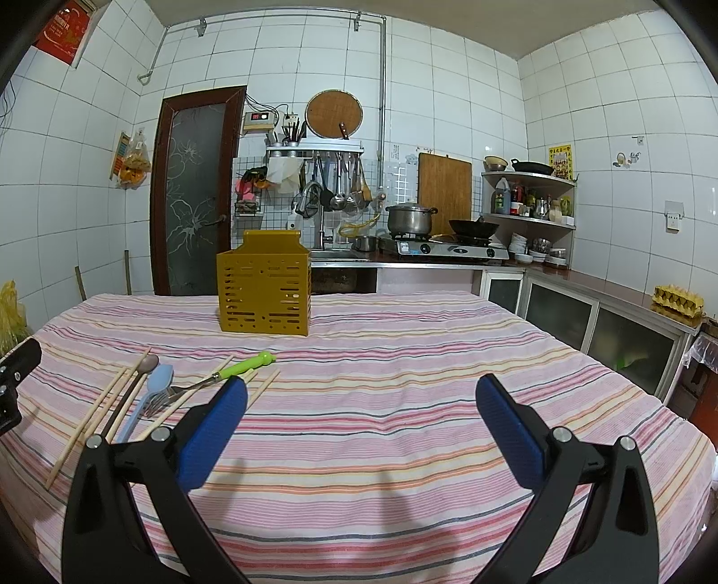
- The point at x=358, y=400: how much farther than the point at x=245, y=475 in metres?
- About 0.11 meters
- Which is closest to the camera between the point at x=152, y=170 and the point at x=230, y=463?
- The point at x=230, y=463
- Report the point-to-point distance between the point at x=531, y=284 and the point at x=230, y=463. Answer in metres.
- About 1.63 meters
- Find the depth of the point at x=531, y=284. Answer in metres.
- About 1.37 meters
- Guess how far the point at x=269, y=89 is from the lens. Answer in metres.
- About 1.38 meters
